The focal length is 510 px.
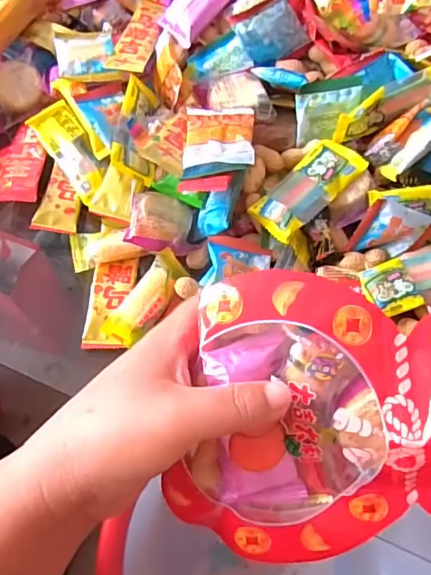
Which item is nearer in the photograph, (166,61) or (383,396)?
(383,396)

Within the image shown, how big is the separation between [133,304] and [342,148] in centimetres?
19.0

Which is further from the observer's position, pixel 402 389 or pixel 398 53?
pixel 398 53

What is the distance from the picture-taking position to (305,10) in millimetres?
400

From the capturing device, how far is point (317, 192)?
1.212 ft

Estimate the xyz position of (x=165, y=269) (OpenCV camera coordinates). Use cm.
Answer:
(-3.5, -1.3, 36.3)

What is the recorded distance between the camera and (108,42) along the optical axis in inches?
16.32

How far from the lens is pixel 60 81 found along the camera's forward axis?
1.315ft

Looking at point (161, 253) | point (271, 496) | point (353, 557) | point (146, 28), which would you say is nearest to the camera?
point (271, 496)

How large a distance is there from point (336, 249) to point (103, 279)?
173 mm

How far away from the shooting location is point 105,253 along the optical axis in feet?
1.205

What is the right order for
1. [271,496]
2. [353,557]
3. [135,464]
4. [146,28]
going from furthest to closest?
1. [353,557]
2. [146,28]
3. [271,496]
4. [135,464]

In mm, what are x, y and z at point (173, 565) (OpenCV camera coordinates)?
(-50, 327, 608)

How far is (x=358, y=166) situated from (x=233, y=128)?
0.314 feet

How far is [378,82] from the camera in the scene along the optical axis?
0.375 meters

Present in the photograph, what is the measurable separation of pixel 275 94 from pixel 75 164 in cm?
17.3

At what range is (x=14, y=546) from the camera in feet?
0.736

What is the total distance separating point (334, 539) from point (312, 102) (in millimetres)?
289

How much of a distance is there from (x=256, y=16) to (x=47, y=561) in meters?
0.387

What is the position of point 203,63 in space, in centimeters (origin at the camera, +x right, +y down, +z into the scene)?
(-1.0, -18.4, 41.7)

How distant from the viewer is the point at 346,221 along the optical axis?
38.2 centimetres

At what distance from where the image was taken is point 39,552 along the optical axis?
0.234 m
